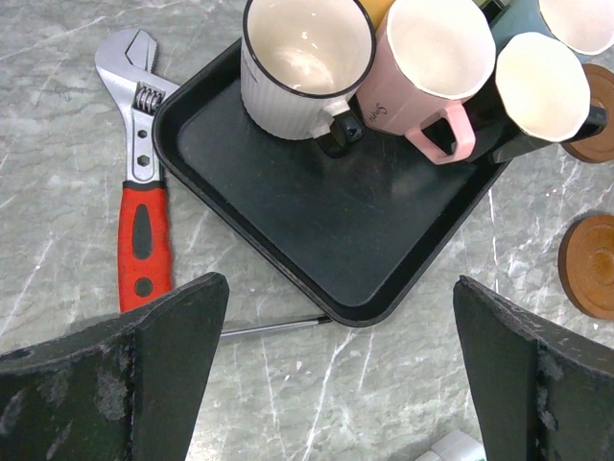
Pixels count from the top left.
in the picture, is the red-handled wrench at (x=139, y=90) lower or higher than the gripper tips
The red-handled wrench at (x=139, y=90) is higher in the picture.
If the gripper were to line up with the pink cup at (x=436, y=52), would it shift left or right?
Right, I think.
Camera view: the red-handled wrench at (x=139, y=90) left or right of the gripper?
Left, that's it.
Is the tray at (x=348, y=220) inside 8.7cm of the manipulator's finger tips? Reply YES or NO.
NO
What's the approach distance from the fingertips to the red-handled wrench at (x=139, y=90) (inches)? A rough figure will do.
Around 8in forward.
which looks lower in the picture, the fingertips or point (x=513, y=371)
Point (x=513, y=371) is lower in the picture.
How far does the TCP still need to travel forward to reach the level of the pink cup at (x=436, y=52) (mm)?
Around 206mm forward.
